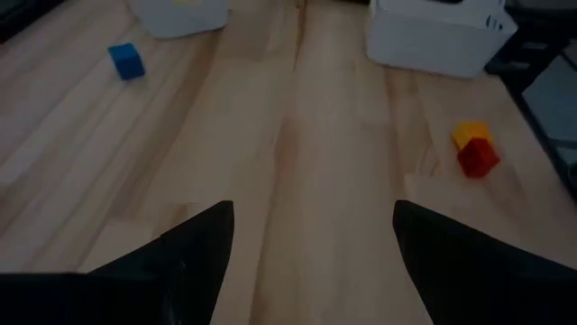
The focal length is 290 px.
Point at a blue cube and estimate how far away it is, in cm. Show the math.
Position in the image: (124, 55)
Opposite edges: (115, 66), (139, 55)
Apparent size = √((139 - 115)² + (66 - 55)²) = 26 px
Actual size ≈ 3.0 cm
Distance = focal length × actual size / apparent size = 290 × 3.0 / 26 = 33.5 cm
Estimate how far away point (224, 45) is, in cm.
43.8
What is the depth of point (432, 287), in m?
0.083
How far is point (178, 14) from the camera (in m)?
0.418
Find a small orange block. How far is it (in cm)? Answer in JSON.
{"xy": [470, 130], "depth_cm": 34.1}
